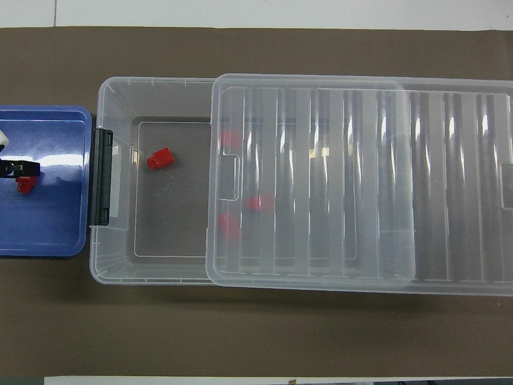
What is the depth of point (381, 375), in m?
0.811
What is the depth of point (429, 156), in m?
0.675
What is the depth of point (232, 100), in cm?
69.9
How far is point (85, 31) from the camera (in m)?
0.895
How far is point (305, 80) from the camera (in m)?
0.698
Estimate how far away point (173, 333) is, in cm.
82.0
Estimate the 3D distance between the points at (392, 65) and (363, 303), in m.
0.553
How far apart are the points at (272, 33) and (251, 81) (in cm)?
26.5
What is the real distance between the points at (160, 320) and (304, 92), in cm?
55.9
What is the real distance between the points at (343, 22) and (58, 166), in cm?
75.4
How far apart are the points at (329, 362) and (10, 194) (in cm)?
79.5
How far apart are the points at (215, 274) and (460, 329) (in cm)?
57.7
